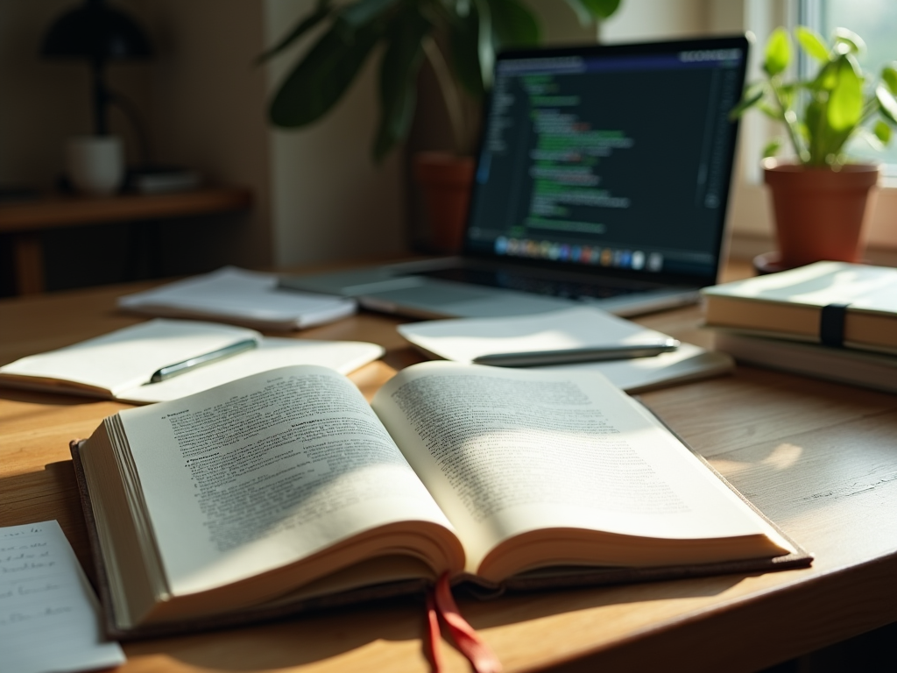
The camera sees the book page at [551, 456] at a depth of 27.2 inches.
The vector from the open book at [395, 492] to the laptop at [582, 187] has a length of 23.4 inches.
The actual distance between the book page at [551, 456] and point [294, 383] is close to 5.8 inches.
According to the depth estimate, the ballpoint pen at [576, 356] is 35.3 inches from the camera.
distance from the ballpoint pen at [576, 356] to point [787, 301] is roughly 5.1 inches
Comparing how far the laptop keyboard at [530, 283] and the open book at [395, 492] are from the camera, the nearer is the open book.
